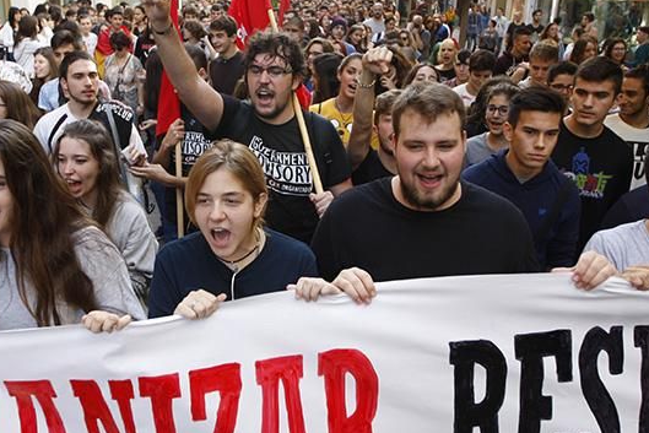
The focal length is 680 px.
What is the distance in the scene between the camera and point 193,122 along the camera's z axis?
13.6 ft

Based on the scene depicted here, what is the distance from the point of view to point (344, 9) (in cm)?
2265

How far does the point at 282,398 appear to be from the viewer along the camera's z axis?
2148mm

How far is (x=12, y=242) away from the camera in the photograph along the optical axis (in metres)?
2.21

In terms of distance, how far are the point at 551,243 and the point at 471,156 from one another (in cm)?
97

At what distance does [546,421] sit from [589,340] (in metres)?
0.29

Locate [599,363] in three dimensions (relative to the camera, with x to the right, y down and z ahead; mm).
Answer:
(861, 460, 2246)

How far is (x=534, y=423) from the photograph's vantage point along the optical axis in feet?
7.28

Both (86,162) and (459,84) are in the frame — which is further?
(459,84)

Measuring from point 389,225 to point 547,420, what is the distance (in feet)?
2.55

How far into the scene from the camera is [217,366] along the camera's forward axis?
2.11 m

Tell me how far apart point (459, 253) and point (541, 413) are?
0.55 metres

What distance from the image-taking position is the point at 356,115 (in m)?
3.66

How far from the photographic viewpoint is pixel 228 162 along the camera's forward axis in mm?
2236

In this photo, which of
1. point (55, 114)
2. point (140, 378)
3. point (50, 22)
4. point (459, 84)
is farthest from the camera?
point (50, 22)

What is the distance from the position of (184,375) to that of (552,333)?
3.79 ft

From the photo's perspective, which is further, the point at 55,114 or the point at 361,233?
the point at 55,114

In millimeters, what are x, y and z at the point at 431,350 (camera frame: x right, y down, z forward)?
(329, 414, 2181)

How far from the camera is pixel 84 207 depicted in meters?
2.59

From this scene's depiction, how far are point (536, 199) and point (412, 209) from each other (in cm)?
90

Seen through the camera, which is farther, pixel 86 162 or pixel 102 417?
pixel 86 162

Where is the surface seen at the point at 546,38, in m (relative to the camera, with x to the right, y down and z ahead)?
(2.96, -2.39, 9.24)

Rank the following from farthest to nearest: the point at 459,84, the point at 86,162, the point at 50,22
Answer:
the point at 50,22
the point at 459,84
the point at 86,162
